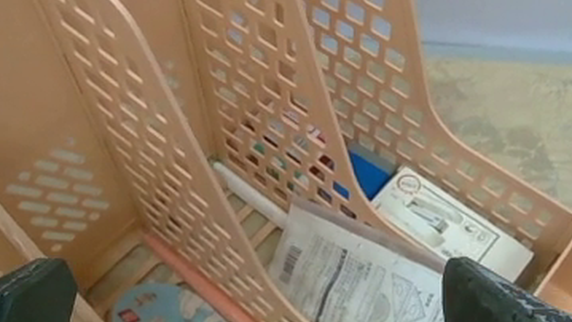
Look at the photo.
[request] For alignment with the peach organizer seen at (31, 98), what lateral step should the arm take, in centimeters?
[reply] Left: 12.4cm.
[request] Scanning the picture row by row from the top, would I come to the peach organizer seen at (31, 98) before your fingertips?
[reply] Yes.
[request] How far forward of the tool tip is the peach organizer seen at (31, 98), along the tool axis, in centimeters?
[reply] 16.5cm.
